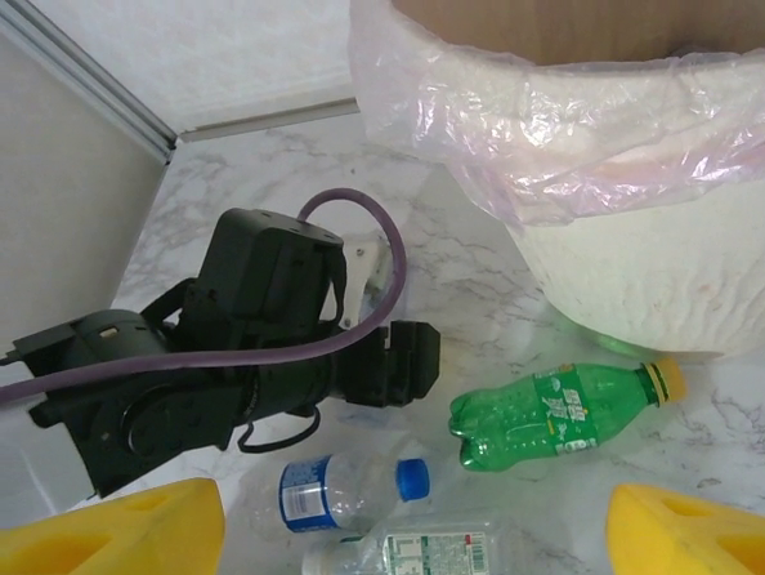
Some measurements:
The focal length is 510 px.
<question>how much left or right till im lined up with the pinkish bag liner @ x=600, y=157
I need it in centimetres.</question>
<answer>Should be 5.3 cm to the right.</answer>
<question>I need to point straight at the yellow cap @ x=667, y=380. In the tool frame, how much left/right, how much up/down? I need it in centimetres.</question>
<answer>It's 17.2 cm to the right and 11.3 cm down in the gripper's frame.</answer>
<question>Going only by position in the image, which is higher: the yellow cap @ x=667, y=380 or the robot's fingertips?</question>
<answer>In the image, the yellow cap @ x=667, y=380 appears higher than the robot's fingertips.</answer>
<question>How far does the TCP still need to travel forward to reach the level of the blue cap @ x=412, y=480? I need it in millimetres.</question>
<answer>Close to 226 mm.</answer>
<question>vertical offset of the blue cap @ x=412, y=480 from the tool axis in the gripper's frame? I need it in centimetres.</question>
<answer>For the arm to point straight at the blue cap @ x=412, y=480, its up/down shift in the tool frame is 20.2 cm down.</answer>
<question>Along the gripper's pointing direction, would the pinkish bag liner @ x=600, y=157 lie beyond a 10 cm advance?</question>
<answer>No</answer>
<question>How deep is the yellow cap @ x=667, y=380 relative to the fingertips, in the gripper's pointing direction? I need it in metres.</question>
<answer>0.226 m along the approach axis.</answer>
